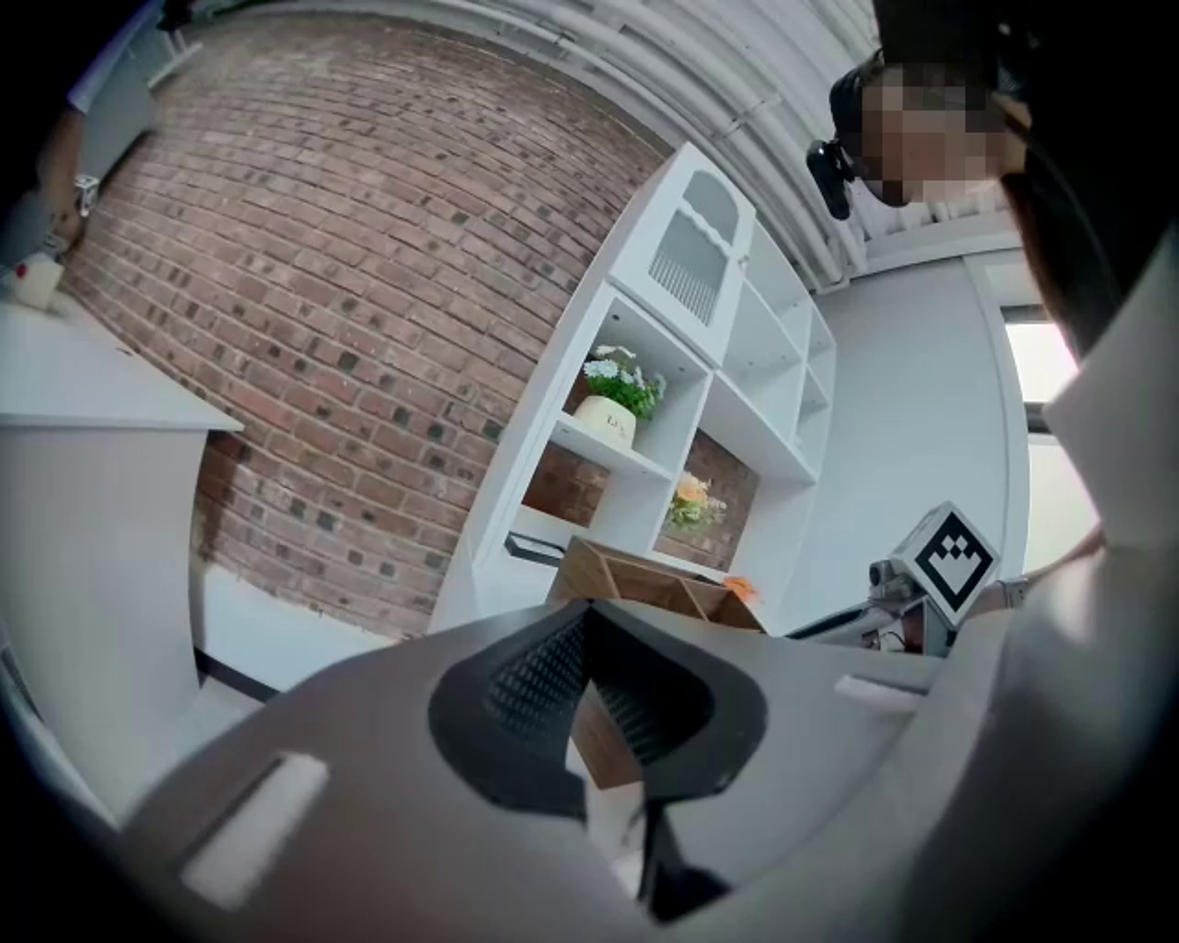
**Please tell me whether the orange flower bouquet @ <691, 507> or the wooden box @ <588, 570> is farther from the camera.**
The farther one is the orange flower bouquet.

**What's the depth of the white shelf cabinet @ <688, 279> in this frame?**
It's about 49.9 cm away.

